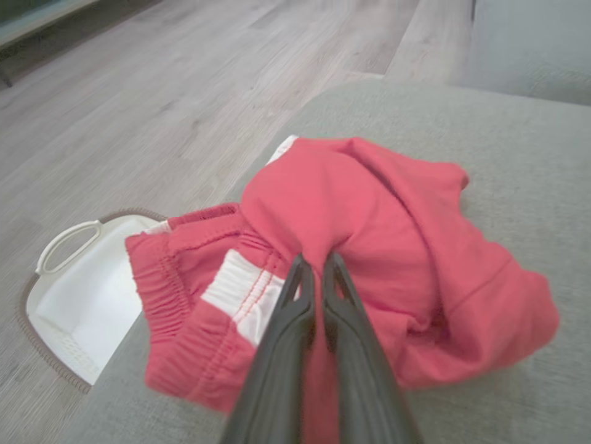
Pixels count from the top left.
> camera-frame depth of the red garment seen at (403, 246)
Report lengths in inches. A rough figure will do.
5 inches.
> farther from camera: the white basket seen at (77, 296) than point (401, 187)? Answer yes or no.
Yes.
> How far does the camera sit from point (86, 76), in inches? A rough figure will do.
51 inches.
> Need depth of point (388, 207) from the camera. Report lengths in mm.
126 millimetres.
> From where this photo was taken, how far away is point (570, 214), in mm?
167 millimetres.
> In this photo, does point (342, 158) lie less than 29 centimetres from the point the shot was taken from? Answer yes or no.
Yes.
